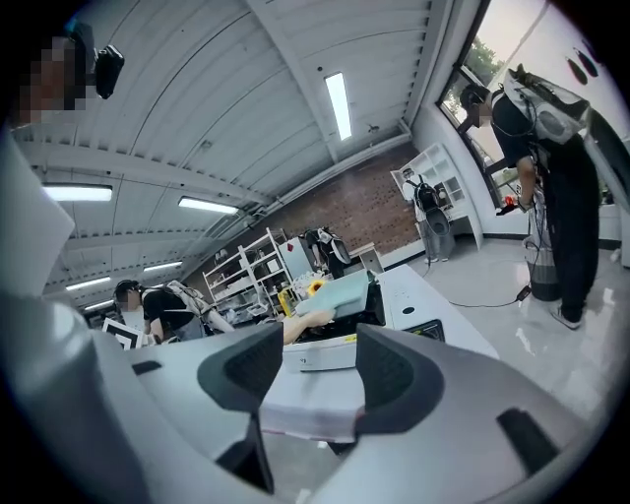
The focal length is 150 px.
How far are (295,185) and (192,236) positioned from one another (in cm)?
314.9

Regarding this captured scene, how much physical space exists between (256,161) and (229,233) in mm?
2485

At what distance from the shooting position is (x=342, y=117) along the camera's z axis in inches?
64.80

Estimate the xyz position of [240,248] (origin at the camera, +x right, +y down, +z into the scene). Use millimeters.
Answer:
(-1942, -111, 3485)

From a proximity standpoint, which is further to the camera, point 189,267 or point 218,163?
point 189,267

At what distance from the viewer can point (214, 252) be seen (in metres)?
4.112

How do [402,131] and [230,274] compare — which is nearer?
[402,131]

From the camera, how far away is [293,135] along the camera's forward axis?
2094mm

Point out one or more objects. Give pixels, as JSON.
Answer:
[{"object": "pan", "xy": [340, 292]}]

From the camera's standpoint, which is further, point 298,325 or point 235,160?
point 235,160

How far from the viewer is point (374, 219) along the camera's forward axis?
10.580ft

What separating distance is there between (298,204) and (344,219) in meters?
1.233

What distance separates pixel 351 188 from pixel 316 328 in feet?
11.492

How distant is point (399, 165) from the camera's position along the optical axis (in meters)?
2.918

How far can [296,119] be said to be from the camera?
179.0 cm

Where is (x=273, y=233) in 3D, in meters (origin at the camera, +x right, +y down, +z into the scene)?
(-1.083, -0.464, 3.485)

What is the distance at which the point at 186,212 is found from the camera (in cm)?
249.0

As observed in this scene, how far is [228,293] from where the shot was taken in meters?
3.736
